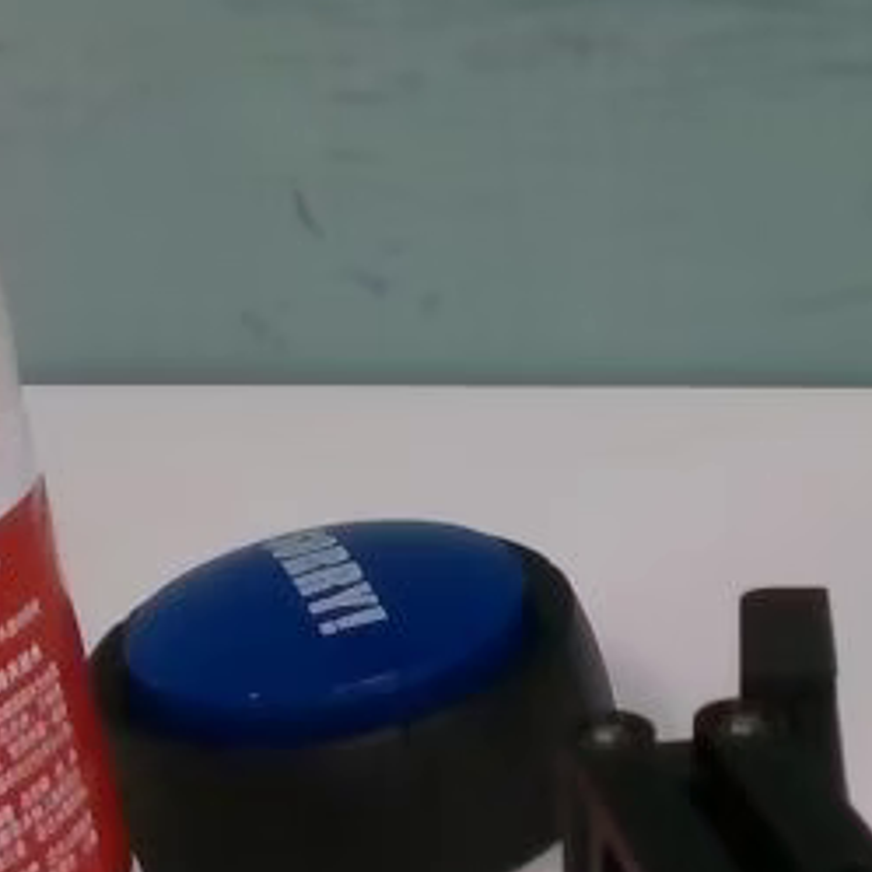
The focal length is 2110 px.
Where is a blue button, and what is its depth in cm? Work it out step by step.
Position in the image: (344, 632)
Edges: (123, 663), (525, 605)
Apparent size = √((525 - 123)² + (663 - 605)²) = 406 px
Physical size ≈ 6.3 cm
Distance = focal length · physical size / apparent size = 2110 · 6.3 / 406 = 32.7 cm
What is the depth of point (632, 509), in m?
0.457
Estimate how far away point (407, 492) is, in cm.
48.1
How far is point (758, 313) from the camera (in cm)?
51.6
